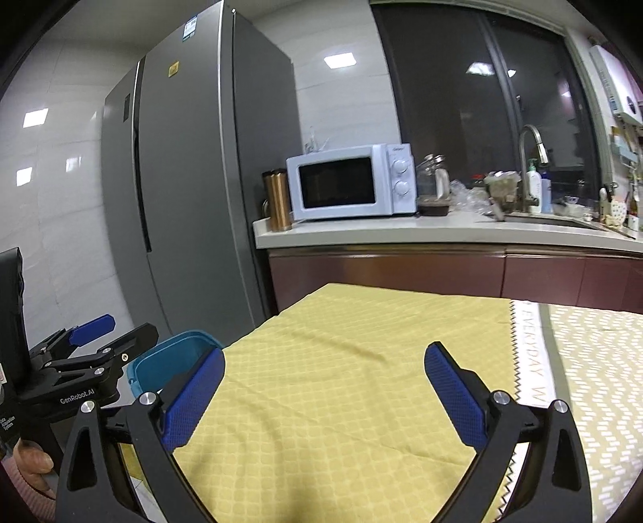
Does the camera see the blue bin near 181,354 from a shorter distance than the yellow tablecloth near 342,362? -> No.
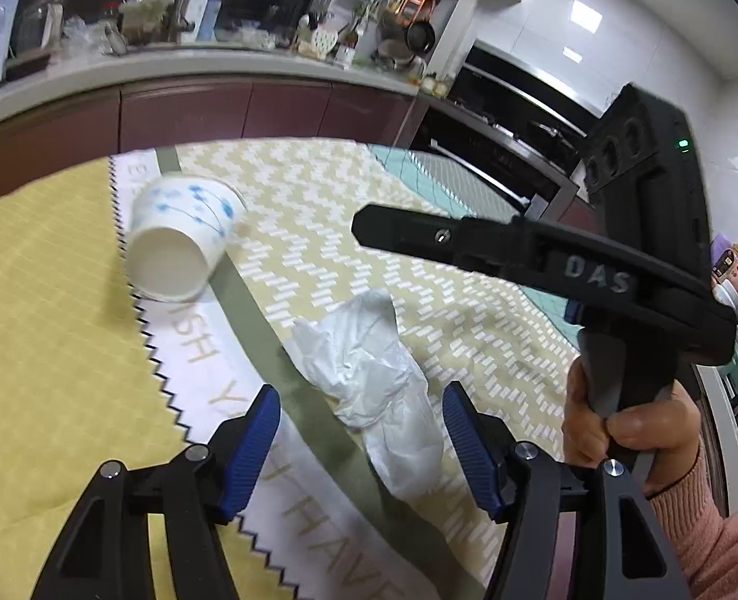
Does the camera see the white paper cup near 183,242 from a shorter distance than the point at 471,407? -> No.
